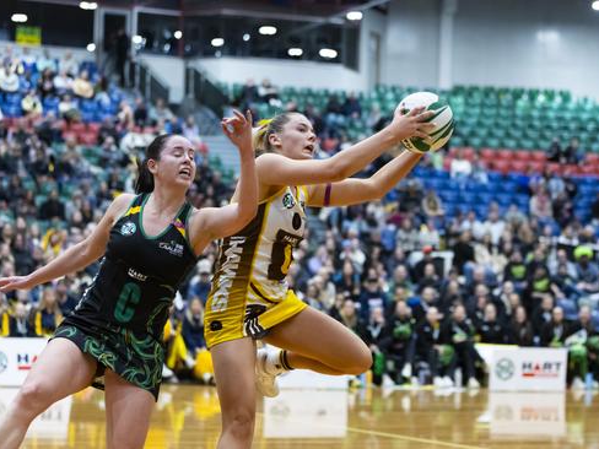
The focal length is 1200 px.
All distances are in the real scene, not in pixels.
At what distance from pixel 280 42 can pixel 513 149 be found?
6.61 metres

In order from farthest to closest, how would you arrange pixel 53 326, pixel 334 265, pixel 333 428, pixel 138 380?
pixel 334 265 > pixel 53 326 > pixel 333 428 > pixel 138 380

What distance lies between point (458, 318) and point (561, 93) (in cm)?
1726

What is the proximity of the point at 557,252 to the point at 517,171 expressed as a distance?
7190mm

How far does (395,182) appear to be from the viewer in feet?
21.2

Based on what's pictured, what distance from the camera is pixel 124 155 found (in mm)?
22080

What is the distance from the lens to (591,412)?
44.5 feet

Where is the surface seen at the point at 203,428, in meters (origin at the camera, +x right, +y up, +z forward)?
(-0.86, -1.82, 10.62)

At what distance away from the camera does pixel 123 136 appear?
74.6 ft

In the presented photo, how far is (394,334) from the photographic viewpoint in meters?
17.1

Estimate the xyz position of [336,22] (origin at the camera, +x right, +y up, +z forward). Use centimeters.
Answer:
(99, 535, 3170)

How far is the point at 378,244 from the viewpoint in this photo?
829 inches

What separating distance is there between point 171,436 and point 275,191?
4.36m

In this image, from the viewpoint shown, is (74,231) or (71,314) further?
(74,231)

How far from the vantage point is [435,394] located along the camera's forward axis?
15650mm

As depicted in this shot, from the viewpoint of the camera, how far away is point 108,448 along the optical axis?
5.61 metres

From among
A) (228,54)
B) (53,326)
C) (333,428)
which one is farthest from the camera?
(228,54)

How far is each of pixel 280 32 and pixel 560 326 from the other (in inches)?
594

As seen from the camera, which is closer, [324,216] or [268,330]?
[268,330]

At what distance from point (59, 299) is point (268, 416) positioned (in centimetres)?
524

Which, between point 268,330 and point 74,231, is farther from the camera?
point 74,231

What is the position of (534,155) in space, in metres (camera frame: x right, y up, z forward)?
(5.69, 1.68, 28.99)

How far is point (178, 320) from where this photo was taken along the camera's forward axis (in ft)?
53.7
